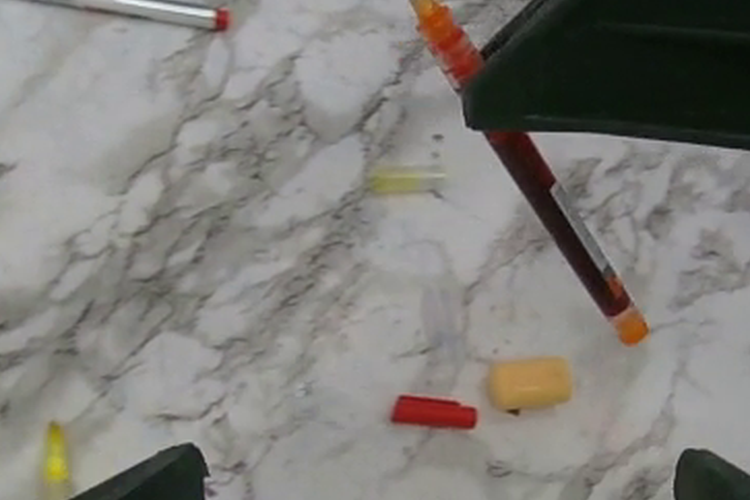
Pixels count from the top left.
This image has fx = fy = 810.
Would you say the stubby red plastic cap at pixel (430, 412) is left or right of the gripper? Left.
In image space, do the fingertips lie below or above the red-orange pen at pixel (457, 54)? Below.
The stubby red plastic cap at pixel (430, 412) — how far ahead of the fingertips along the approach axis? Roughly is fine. Approximately 15 centimeters.
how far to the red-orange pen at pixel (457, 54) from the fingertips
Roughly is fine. Approximately 10 centimeters.
